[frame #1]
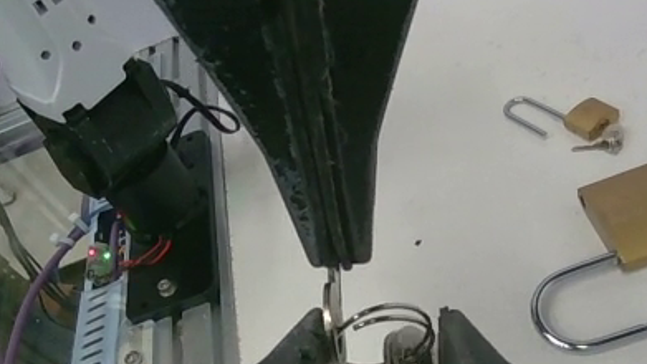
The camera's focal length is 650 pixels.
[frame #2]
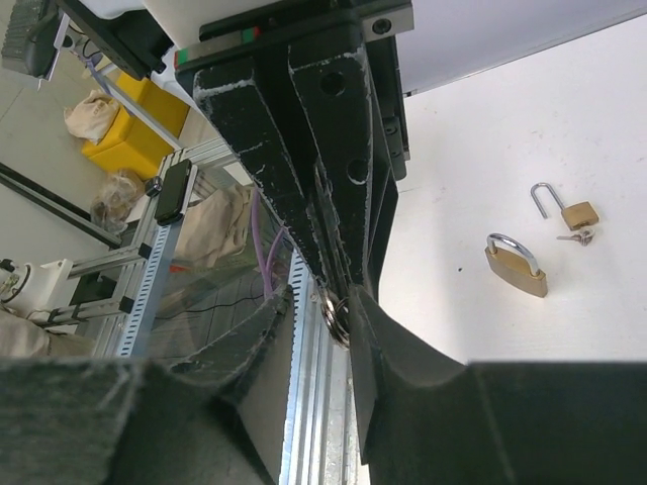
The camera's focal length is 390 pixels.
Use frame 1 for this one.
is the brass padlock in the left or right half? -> right
